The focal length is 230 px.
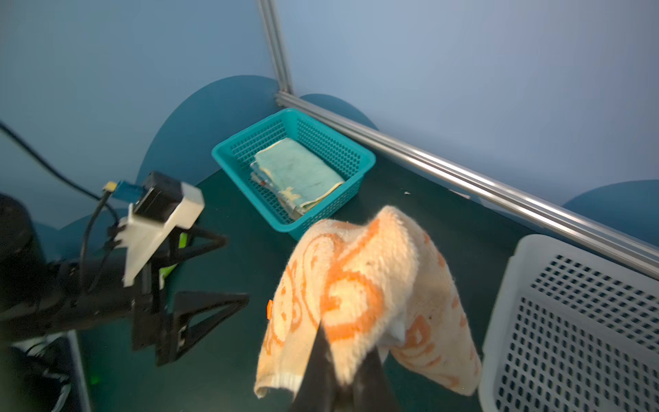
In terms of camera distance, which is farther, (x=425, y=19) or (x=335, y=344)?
(x=425, y=19)

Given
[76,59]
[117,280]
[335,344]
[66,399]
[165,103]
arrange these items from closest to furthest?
[335,344] → [117,280] → [66,399] → [76,59] → [165,103]

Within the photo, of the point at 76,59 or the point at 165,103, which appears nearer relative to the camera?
the point at 76,59

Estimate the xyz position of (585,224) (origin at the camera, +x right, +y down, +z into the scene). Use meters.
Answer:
(0.428, 0.048, 0.385)

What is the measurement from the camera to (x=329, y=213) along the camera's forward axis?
0.504m

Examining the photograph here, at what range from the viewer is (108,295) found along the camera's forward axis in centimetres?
20.6

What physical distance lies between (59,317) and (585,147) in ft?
2.100

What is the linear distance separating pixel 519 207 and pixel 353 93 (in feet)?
1.434

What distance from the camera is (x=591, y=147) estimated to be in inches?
13.41

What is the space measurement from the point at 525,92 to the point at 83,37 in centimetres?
78.7

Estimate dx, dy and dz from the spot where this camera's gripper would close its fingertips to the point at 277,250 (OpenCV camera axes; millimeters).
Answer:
(-114, 67, 418)

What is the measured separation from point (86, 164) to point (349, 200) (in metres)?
0.606

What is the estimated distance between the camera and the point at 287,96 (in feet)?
2.511

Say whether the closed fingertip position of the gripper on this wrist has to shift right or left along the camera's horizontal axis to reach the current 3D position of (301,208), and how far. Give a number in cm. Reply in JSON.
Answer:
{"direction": "left", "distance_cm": 6.1}

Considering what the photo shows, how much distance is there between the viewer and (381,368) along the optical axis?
6.6 cm

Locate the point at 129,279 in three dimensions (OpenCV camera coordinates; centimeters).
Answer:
(-18.5, 7.4, 21.3)

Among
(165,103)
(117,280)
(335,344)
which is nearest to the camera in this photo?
(335,344)

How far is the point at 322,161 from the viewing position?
0.602m

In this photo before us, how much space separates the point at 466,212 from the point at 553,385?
0.952 feet

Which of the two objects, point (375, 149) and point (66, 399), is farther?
point (375, 149)

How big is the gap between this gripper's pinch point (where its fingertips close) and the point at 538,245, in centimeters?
41.2

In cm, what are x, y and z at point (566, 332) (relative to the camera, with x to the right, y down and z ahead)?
(36.6, 20.1, 35.7)

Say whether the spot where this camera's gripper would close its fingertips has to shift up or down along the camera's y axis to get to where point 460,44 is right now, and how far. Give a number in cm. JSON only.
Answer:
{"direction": "up", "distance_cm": 28.4}

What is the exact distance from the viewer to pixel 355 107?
63.0 cm

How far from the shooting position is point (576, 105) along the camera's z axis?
0.328 meters

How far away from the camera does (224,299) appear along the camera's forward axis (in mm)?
235

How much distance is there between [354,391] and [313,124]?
2.014 feet
